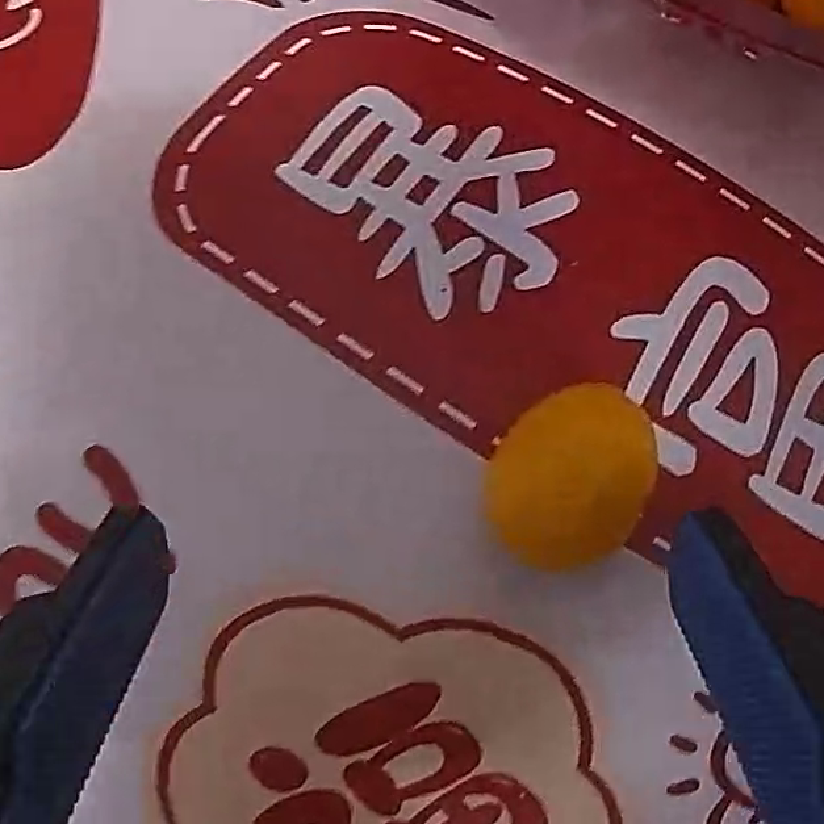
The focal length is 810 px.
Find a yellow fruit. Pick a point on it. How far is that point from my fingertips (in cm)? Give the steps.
Where the fingertips would meet: at (406, 520), depth ≈ 13.1 cm
Yellow fruit: at (569, 476), depth ≈ 13.7 cm
Forward = object depth - fingertip depth = 13.7 - 13.1 = 0.6 cm
Right of the fingertips ≈ 2.9 cm
Down from the fingertips ≈ -0.6 cm
Straight-line distance = √(forward² + right² + down²) = √(0.6² + 2.9² + (-0.6)²) = 3.0 cm
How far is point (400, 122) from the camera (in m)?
0.201
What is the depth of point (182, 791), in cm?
13.4
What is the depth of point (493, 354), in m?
0.175
